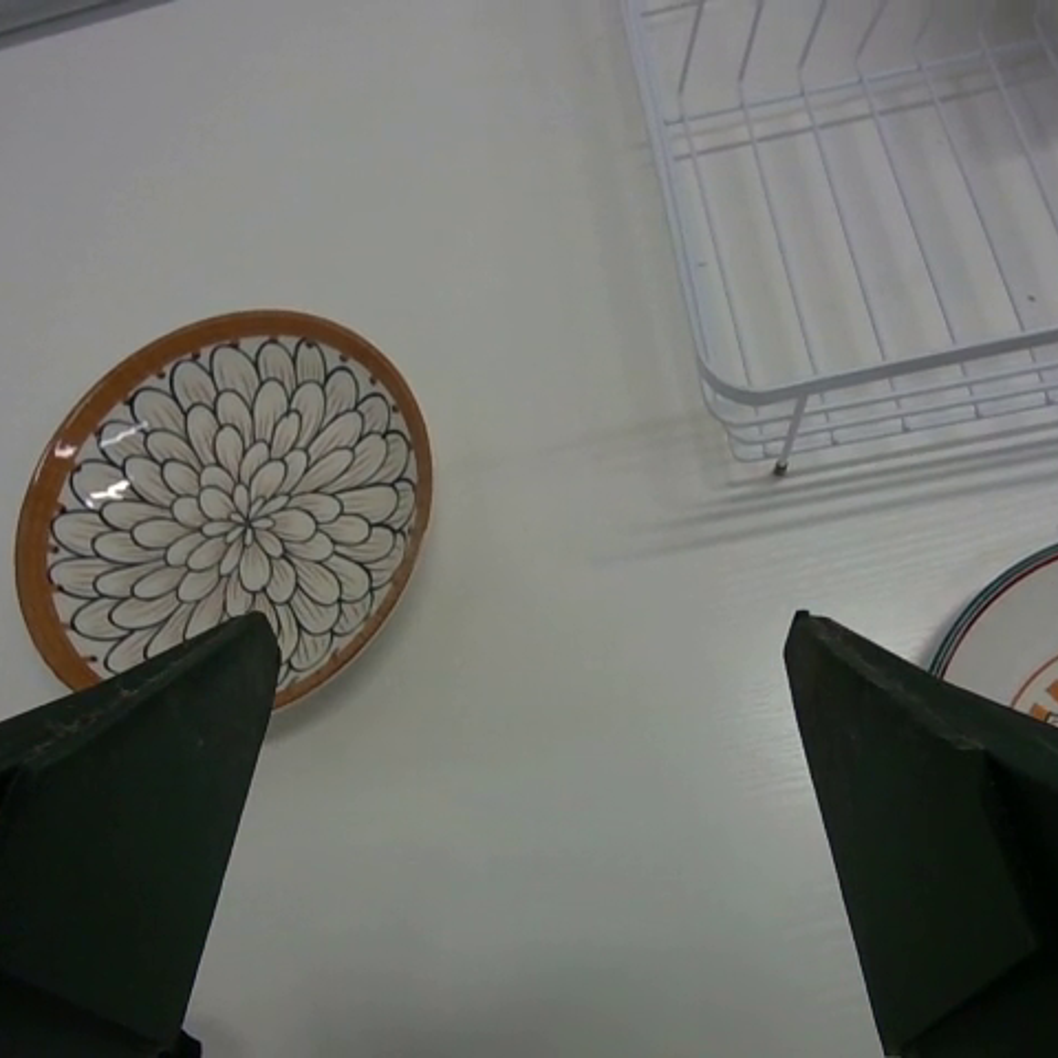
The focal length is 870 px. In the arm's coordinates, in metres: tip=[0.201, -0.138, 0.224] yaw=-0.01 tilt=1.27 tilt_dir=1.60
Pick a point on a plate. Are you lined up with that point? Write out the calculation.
Plate: at (241, 472)
Spot straight below the gripper: (616, 781)
Error right in the picture ≈ -0.181 m
Error up in the picture ≈ 0.152 m
Picture right, in the arm's axes = (cos(yaw), sin(yaw)) = (cos(-0.01), sin(-0.01)) = (1.000, -0.010)
Picture up, in the arm's axes = (-sin(yaw), cos(yaw)) = (0.010, 1.000)
Move = error right × picture right + error up × picture up = -0.181 × (1.000, -0.010) + 0.152 × (0.010, 1.000) = (-0.179, 0.154) m
Target = tip + move = (0.201, -0.138) + (-0.179, 0.154) = (0.022, 0.016) m
Distance to move = √((-0.179)² + 0.154²) = 0.236 m
Lined up (within 0.02 m)? 0.236 ≥ 0.02, so no
